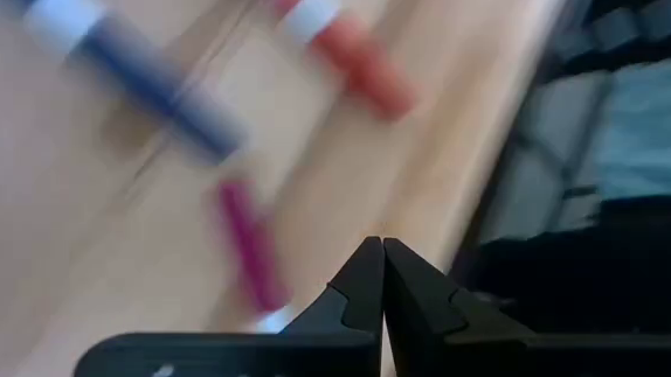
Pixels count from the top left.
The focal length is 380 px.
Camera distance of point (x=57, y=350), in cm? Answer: 11 centimetres
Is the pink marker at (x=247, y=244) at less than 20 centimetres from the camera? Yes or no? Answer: Yes
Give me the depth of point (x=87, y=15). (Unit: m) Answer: 0.10 metres
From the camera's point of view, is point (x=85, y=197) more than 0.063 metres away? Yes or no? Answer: Yes
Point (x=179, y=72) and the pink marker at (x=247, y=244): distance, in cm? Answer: 6 centimetres
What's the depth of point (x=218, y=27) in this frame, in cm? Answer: 12 centimetres
